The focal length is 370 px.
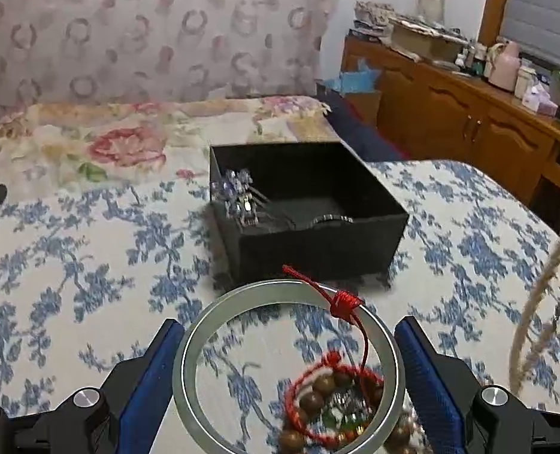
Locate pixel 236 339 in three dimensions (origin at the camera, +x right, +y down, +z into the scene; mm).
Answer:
(-28, 72, 227)

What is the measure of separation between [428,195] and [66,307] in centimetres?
38.3

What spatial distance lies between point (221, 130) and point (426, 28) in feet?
3.80

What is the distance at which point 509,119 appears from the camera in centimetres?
121.1

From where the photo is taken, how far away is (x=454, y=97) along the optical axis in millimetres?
1455

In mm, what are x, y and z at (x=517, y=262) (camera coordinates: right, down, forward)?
(241, 36, 319)

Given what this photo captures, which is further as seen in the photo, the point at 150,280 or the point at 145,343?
the point at 150,280

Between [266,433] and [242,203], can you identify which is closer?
[266,433]

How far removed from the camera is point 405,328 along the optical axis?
0.11 m

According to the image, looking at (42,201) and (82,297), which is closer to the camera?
(82,297)

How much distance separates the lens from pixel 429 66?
154.6 centimetres

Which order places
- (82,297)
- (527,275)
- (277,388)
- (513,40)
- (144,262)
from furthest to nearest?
1. (513,40)
2. (527,275)
3. (144,262)
4. (82,297)
5. (277,388)

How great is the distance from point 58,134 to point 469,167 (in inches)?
46.40

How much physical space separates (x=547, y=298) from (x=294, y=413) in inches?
10.62

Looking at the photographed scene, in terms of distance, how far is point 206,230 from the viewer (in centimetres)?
31.1

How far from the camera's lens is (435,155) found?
162.6 centimetres

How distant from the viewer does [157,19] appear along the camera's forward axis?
66.13 inches

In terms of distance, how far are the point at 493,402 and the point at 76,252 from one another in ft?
0.97

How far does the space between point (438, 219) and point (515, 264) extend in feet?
0.32

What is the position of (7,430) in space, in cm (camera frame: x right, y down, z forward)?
(-6.1, 4.5, 5.5)

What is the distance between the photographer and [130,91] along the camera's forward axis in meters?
1.86

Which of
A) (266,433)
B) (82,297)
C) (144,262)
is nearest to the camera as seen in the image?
(266,433)

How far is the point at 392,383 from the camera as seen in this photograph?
0.10 m
